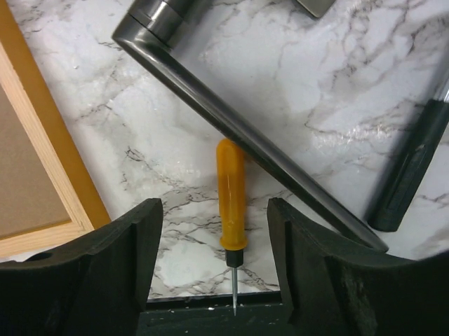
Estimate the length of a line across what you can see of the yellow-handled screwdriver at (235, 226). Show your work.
True size ~ 1.4 cm
Edge pixels: (222, 227), (243, 226)
Size in pixels = sqrt((243 - 222)**2 + (227 - 226)**2) = 21 px
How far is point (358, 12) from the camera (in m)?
0.143
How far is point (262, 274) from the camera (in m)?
0.205
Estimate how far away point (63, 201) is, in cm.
19.0
